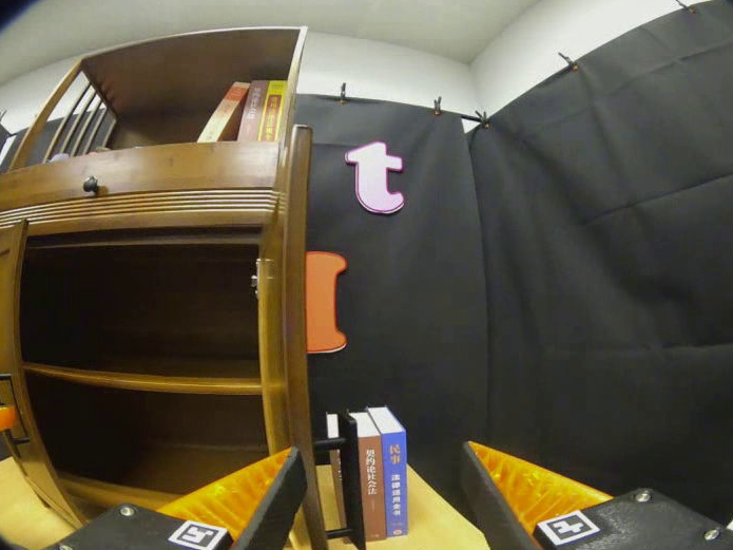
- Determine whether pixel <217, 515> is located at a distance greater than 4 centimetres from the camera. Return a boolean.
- true
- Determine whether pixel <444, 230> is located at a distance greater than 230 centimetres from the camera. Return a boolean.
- false
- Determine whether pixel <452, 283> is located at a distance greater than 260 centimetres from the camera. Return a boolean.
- false
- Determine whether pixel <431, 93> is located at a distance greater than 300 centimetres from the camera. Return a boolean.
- false
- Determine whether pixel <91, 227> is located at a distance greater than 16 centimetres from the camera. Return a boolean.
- true
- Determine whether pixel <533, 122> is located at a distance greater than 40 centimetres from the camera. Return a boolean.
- true
